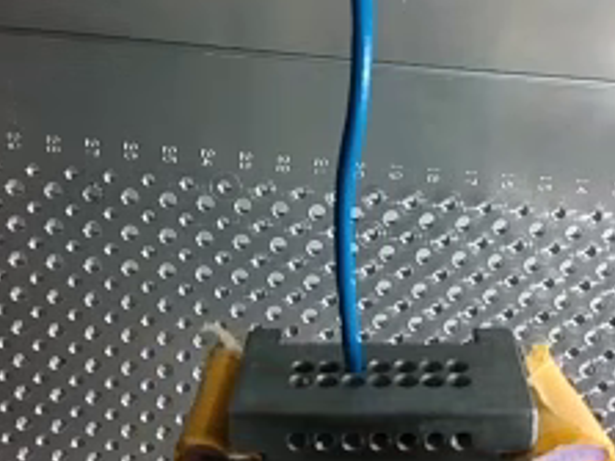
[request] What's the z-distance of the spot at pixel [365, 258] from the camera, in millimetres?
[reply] Approx. 454 millimetres.
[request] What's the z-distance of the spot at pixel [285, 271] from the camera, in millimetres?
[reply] Approx. 458 millimetres.
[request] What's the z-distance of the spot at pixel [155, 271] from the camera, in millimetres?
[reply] Approx. 463 millimetres.
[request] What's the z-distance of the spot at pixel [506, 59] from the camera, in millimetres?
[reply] Approx. 420 millimetres.
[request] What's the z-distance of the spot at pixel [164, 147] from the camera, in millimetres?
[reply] Approx. 444 millimetres.
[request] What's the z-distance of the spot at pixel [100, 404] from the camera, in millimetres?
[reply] Approx. 487 millimetres.
